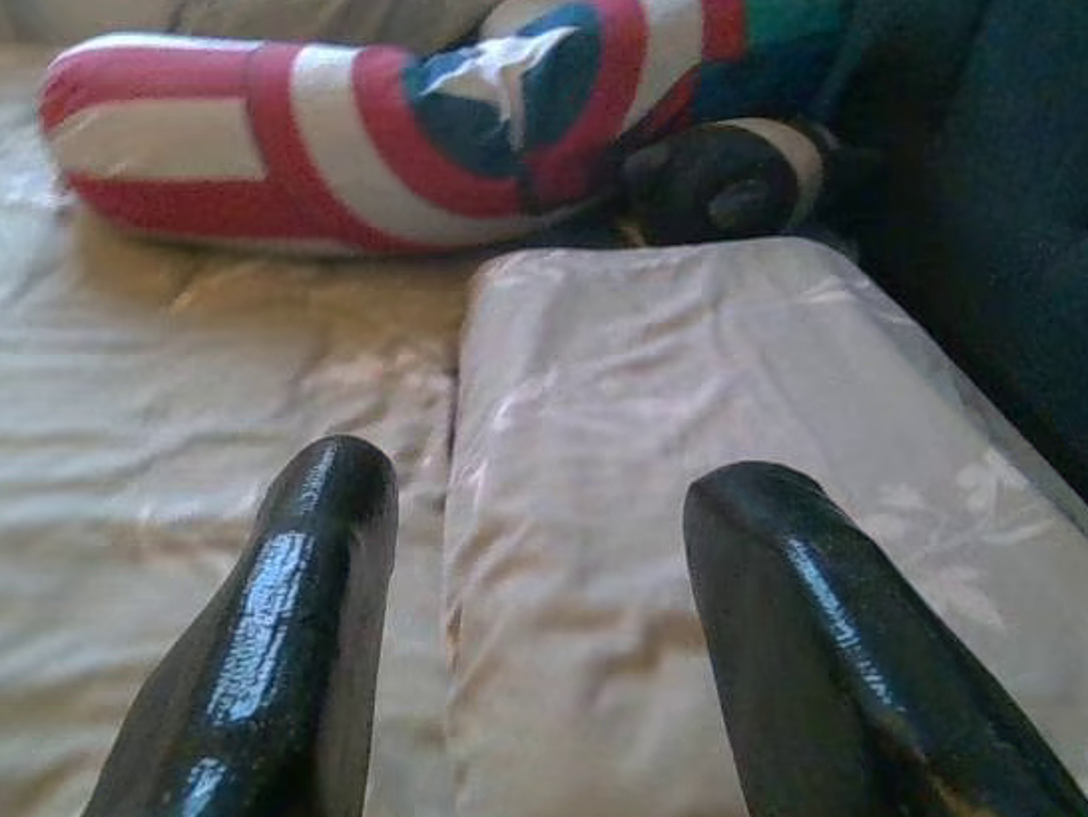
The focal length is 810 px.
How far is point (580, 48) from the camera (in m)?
0.804
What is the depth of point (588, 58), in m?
0.804
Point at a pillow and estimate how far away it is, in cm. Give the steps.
Pixel: (329, 150)
Edges: (63, 169), (820, 77)
Size in the image = √((820 - 63)² + (169 - 77)²) = 763 px
Physical size ≈ 80.6 cm
Distance = focal length × physical size / size in the image = 810 × 80.6 / 763 = 85.6 cm
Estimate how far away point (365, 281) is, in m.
0.862
